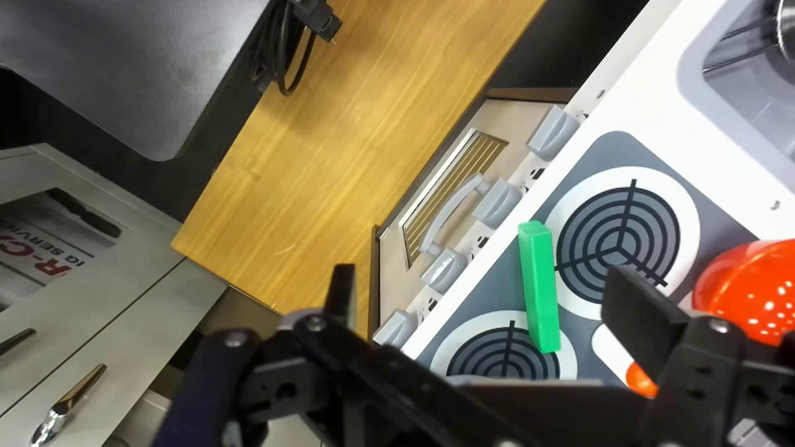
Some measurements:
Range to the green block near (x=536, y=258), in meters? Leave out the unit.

0.311

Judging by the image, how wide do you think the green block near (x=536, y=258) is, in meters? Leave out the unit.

0.021

